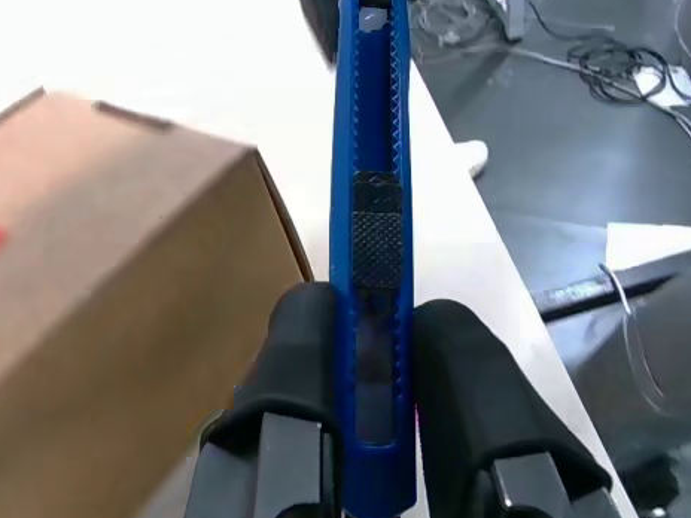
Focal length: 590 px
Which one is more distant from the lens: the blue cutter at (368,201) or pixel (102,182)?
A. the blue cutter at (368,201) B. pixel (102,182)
B.
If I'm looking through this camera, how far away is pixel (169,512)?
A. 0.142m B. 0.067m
A.
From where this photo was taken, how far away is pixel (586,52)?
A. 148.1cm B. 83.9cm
A.
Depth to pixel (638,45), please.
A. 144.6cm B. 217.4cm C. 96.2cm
A.
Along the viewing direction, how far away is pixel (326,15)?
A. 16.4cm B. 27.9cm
A.
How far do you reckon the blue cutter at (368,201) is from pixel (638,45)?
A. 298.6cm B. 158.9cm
B.
